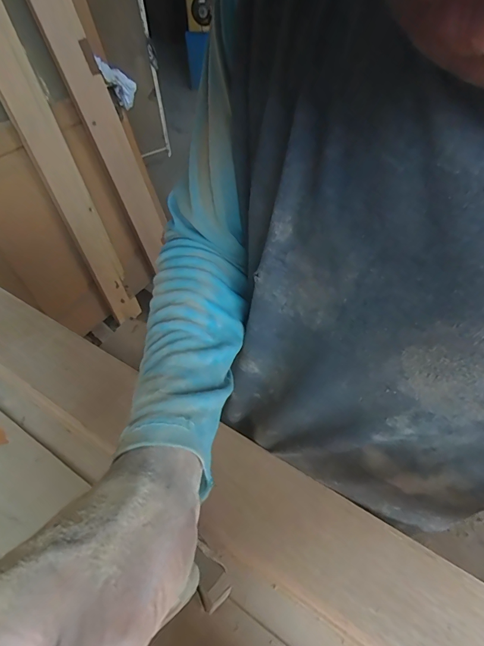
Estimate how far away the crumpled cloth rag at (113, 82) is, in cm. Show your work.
Opposite edges: (95, 55), (130, 109)
Real span ≈ 26.0 cm
Span in pixels = √((130 - 95)² + (109 - 55)²) = 64 px
Focal length ≈ 370 px
Distance from the camera = focal length × real span / span in pixels = 370 × 26.0 / 64 = 150.3 cm
